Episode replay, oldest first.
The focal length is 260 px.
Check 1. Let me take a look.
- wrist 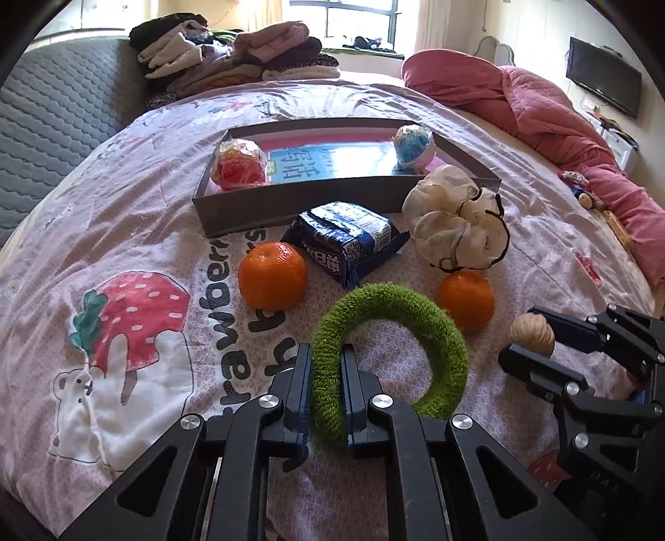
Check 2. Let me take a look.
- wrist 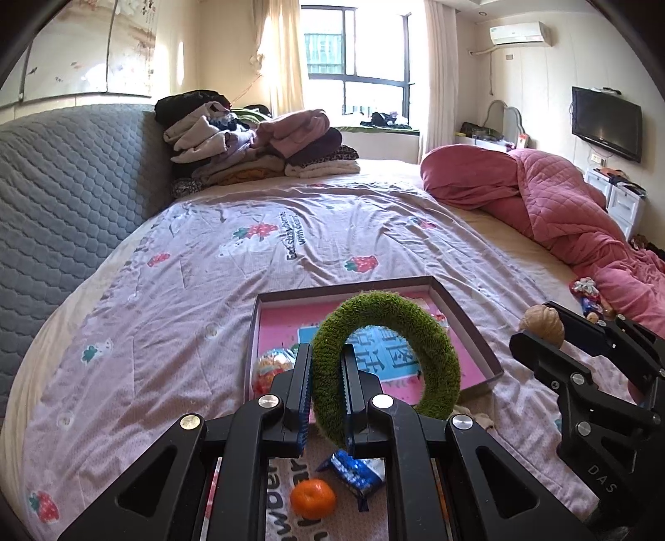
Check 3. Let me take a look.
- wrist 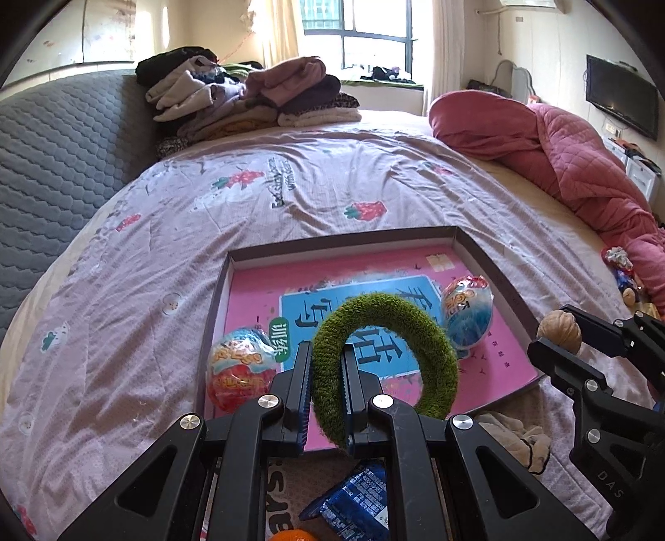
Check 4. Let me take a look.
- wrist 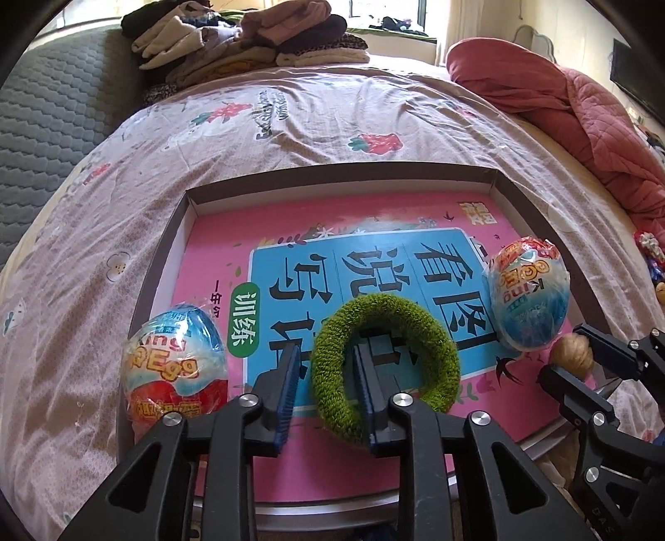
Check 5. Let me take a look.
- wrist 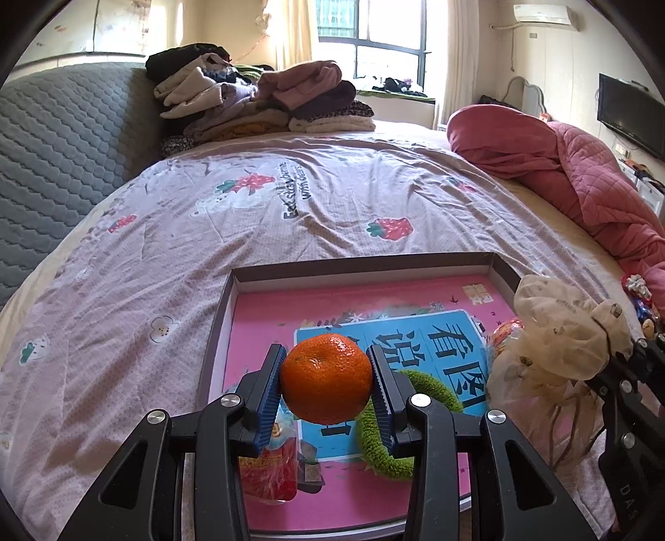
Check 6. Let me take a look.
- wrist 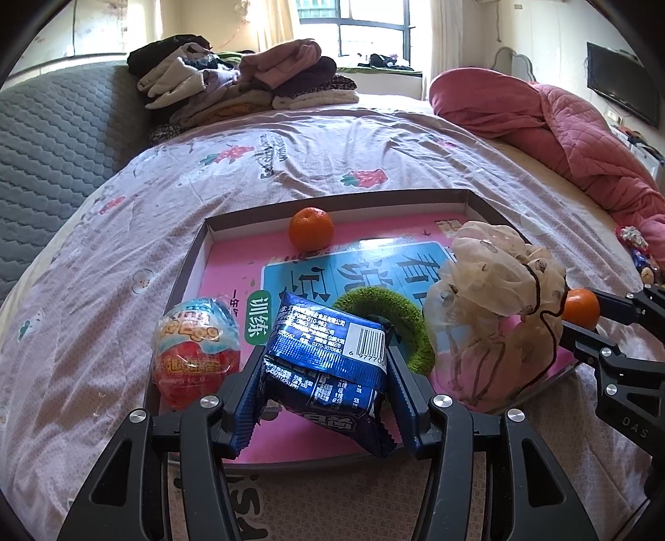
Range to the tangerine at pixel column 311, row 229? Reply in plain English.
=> 216 mm.
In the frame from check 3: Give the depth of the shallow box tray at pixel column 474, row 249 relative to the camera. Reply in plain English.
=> Somewhere near 283 mm.
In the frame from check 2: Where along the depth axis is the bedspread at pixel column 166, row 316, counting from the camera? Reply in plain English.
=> I'd say 382 mm.
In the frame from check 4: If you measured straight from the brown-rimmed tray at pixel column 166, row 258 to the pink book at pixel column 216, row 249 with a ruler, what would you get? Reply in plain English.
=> That's roughly 41 mm.
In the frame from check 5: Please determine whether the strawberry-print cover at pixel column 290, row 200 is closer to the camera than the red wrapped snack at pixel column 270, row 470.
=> no
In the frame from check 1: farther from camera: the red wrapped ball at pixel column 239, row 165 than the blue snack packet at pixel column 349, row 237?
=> yes
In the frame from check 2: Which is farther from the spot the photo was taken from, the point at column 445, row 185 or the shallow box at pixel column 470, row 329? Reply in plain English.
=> The point at column 445, row 185, I'd say.
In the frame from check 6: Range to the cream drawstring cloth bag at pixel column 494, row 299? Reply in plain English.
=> Roughly 96 mm from the viewpoint.
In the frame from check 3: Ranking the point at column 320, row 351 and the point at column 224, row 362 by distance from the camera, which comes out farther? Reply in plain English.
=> The point at column 224, row 362 is deeper.
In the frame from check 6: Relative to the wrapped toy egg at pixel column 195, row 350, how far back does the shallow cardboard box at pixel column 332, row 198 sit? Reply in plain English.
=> Just about 140 mm.
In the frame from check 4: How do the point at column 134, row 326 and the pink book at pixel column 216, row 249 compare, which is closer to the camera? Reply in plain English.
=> It's the point at column 134, row 326.
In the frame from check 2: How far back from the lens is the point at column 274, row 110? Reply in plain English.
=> 2135 mm, roughly.
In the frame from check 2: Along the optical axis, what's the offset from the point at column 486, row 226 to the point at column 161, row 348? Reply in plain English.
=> Estimated -369 mm.
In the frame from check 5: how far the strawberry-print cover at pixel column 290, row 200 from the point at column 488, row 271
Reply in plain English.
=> roughly 313 mm
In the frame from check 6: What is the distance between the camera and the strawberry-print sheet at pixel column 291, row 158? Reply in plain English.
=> It's about 397 mm away.
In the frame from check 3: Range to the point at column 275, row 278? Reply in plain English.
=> Roughly 292 mm from the viewpoint.
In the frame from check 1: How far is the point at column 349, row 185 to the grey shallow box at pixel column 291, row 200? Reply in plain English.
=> Estimated: 47 mm.
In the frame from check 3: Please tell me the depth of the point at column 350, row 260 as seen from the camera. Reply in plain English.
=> That's 306 mm.
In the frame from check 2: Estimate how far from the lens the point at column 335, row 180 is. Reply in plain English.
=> Close to 1079 mm.
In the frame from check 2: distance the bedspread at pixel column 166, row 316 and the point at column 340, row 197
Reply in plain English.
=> Just about 658 mm.
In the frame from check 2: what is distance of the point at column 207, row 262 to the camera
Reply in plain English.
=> That's 519 mm.
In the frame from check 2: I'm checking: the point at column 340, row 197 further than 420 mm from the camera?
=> yes
